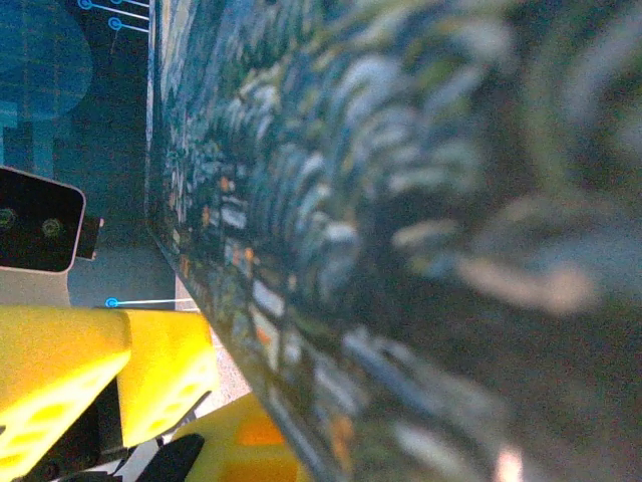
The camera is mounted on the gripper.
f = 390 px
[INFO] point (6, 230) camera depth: 16.5 cm
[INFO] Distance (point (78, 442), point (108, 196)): 54.2 cm
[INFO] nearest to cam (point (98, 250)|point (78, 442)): Point (78, 442)
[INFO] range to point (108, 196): 61.6 cm
